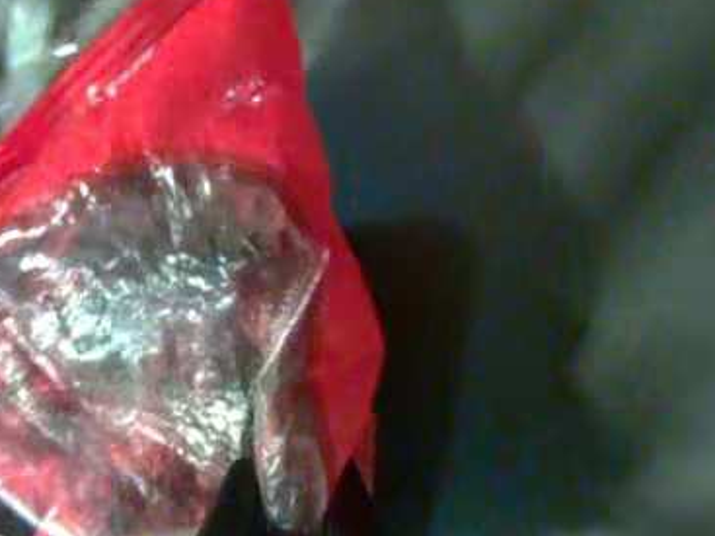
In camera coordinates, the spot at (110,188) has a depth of 0.091 m.
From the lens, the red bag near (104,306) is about 0.095 m away.
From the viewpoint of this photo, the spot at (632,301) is 0.093 m away.
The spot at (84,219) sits 0.093 m from the camera.
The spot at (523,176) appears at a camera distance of 0.093 m.
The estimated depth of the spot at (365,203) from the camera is 0.102 m.
